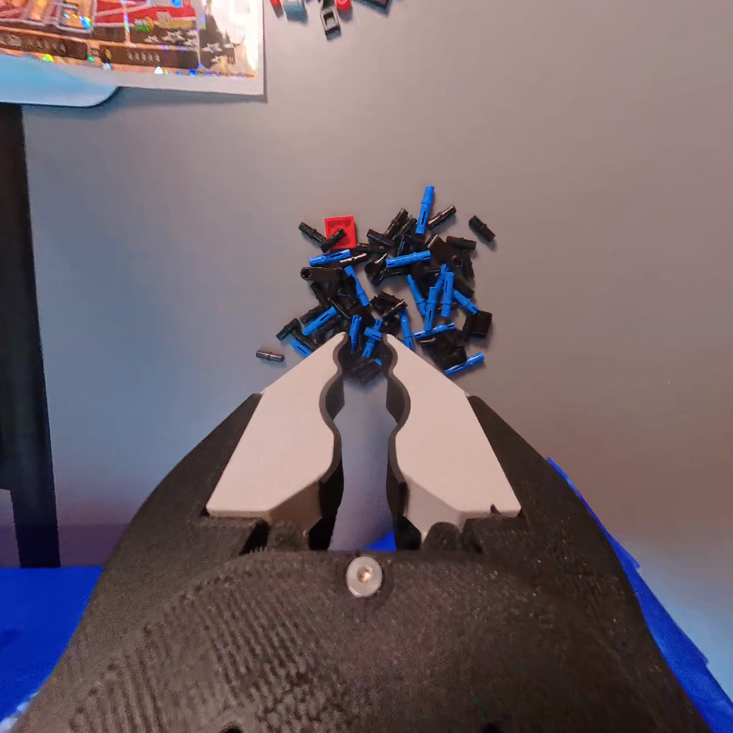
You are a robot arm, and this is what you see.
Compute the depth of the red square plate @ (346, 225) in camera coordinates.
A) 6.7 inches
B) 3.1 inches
A) 6.7 inches
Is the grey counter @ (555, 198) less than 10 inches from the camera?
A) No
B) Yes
B) Yes
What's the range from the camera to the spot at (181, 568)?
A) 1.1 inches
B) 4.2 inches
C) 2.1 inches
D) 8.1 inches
C) 2.1 inches
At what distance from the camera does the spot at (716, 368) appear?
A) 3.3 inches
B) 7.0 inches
B) 7.0 inches
